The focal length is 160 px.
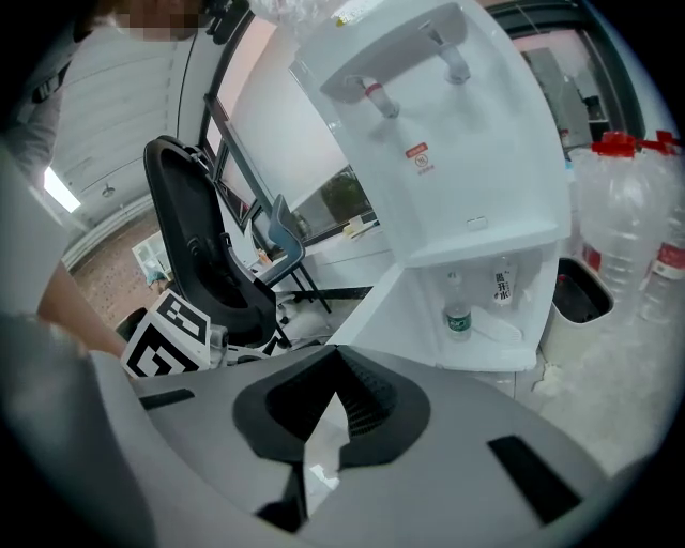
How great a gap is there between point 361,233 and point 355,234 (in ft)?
0.086

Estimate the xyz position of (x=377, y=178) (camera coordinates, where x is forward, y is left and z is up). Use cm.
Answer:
(23.5, -5.8, 14.6)

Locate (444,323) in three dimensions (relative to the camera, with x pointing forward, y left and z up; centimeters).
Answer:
(37.9, -27.9, -14.7)

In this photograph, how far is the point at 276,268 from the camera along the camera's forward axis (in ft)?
3.302

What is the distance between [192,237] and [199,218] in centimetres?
9.6

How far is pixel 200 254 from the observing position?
1.364 feet

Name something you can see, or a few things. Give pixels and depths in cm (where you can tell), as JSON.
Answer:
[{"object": "bottle", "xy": [457, 310], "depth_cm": 35.3}, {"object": "white water dispenser", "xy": [450, 139]}]

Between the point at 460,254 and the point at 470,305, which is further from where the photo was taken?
the point at 470,305

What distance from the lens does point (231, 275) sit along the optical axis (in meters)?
0.466

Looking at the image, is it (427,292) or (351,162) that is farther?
(427,292)

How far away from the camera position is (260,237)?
207.9 cm

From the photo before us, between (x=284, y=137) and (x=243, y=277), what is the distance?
1.155 metres

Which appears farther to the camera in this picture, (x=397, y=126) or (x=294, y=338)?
(x=294, y=338)

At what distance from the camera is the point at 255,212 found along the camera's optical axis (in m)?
1.691

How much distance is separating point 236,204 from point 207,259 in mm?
2004

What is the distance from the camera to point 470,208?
200 millimetres

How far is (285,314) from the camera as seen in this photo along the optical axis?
1.383 meters

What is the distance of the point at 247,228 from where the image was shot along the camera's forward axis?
1.227 meters
